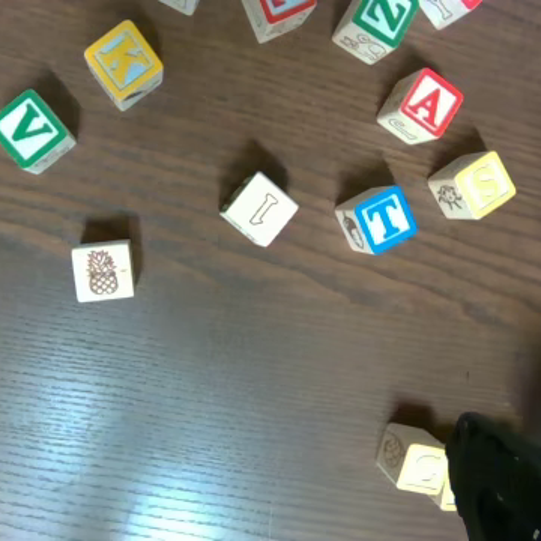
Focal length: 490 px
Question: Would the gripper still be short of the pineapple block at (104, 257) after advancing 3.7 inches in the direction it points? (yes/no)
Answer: yes

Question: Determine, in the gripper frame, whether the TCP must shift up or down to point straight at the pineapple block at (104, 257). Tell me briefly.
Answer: Move down.

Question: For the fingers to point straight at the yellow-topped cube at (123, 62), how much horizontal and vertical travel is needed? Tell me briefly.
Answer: 1.7 inches left and 2.3 inches up should do it.

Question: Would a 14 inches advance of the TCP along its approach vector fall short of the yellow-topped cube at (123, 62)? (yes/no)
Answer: no

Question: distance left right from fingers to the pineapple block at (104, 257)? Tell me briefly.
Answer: Approximately 2.2 inches left.

